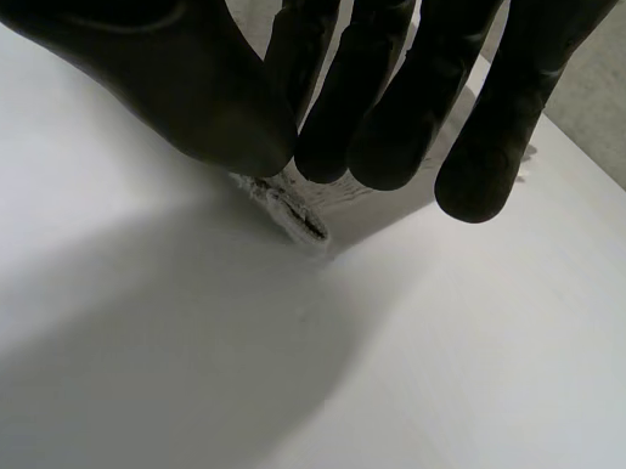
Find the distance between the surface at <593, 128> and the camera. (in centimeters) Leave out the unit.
57.9
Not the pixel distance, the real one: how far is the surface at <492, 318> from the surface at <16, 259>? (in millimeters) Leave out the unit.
209
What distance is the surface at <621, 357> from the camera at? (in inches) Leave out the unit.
11.4
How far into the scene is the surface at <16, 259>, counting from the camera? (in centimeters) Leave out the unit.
13.9
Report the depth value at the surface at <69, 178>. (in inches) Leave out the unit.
6.5
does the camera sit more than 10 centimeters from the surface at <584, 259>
Yes
